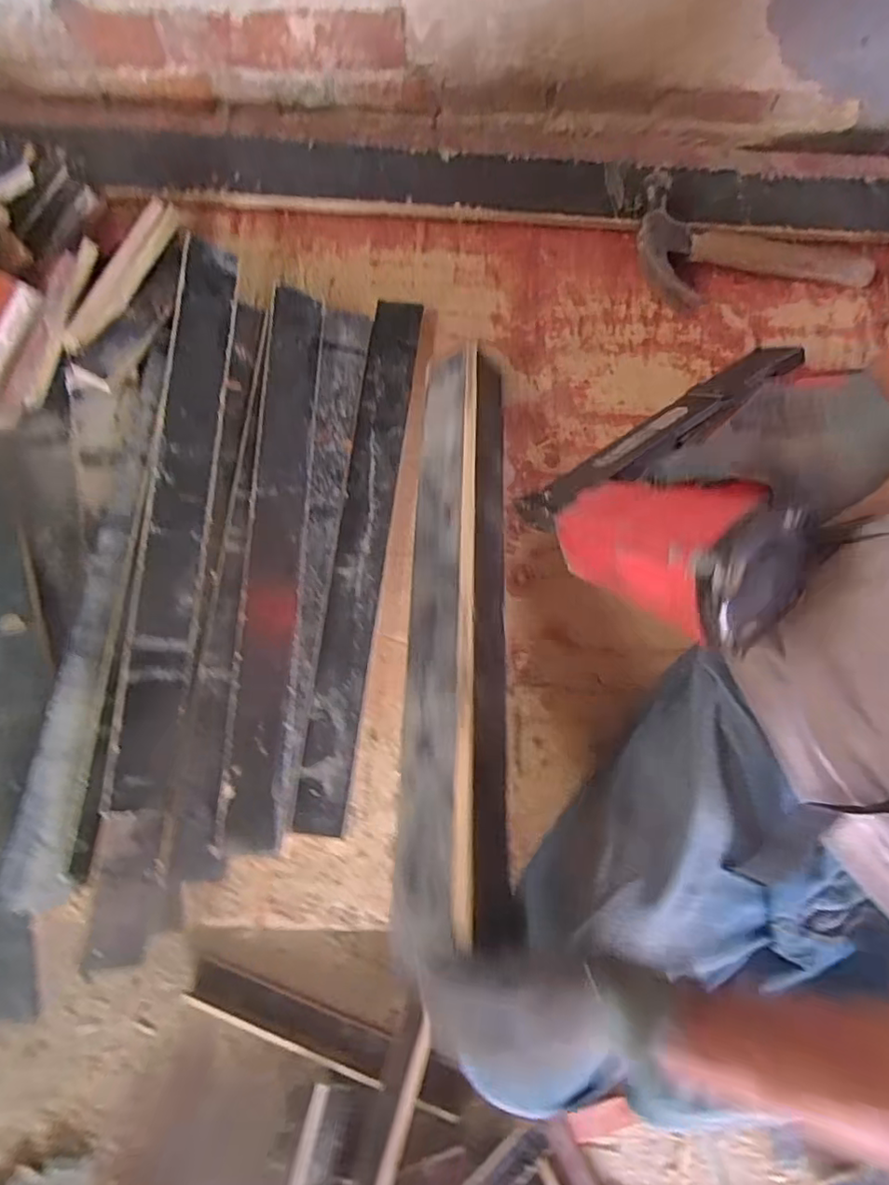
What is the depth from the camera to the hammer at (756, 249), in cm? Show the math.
Edges: (643, 188), (873, 281)
Actual size across the line of sight ~ 25.2 cm
Size in the image = sqrt((873 - 643)**2 + (281 - 188)**2) = 248 px
Focal length ~ 570 px
Depth = focal length * actual size / size in the image = 570 * 25.2 / 248 = 57.9 cm
